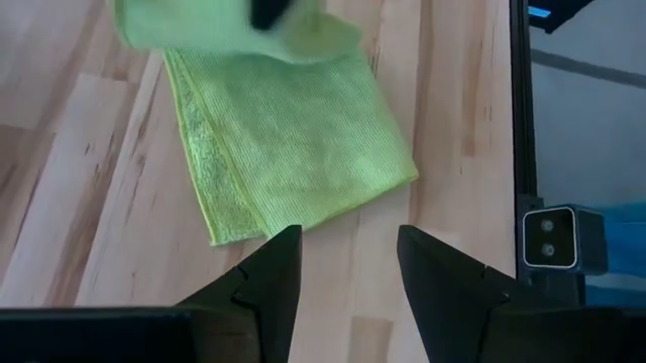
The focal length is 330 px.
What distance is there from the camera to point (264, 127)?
247 mm

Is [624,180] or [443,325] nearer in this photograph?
[443,325]

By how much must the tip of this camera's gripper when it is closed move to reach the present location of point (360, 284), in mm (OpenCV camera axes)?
(16, 56, 134)

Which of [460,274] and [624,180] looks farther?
[624,180]

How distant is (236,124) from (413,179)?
0.15m

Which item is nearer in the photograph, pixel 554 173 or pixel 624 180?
pixel 554 173

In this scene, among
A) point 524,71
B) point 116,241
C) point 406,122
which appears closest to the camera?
point 116,241

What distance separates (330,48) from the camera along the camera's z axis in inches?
10.16

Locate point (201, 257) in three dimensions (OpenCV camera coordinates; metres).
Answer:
(-0.087, 0.051, 0.229)

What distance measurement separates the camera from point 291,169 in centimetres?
24.3

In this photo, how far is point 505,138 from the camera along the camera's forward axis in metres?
0.29

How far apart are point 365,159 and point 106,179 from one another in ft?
0.62

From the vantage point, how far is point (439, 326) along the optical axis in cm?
7.8

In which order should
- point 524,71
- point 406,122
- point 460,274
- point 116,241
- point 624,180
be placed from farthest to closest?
1. point 624,180
2. point 524,71
3. point 406,122
4. point 116,241
5. point 460,274

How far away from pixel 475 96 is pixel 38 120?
35.2 centimetres

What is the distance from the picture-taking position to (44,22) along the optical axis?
248 millimetres

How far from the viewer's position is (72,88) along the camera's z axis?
24.0cm

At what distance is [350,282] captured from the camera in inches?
9.53

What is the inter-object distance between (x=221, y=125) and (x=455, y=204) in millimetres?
197

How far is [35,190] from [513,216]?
364 mm

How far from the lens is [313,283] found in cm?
23.8

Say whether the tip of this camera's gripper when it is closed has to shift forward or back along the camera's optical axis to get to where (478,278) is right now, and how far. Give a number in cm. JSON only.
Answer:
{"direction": "back", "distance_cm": 4.1}

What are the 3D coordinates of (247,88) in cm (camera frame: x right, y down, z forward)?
(-6.0, -7.4, 25.2)

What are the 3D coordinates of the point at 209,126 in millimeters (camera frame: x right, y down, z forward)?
(-86, -43, 242)

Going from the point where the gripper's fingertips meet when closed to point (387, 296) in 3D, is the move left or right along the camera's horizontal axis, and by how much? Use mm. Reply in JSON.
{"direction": "right", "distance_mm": 36}

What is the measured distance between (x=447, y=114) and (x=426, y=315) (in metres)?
0.24

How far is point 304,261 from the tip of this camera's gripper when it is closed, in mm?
138
